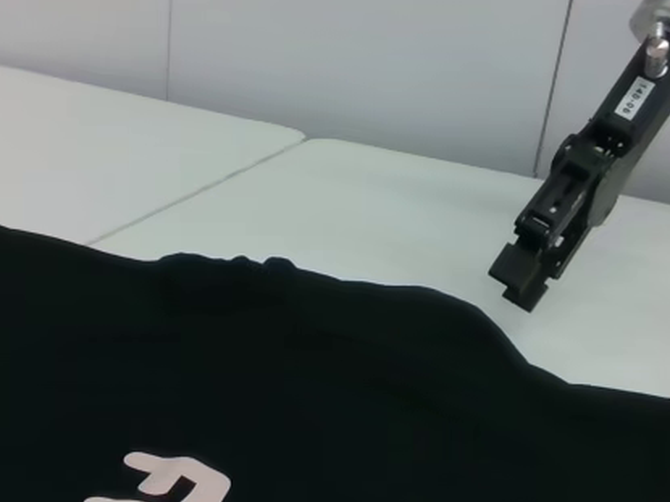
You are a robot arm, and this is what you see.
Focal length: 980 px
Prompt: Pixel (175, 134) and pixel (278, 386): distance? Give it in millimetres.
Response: approx. 431 mm

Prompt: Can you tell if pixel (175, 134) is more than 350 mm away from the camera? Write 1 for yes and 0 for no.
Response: 1

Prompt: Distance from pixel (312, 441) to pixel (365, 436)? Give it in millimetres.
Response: approx. 25 mm

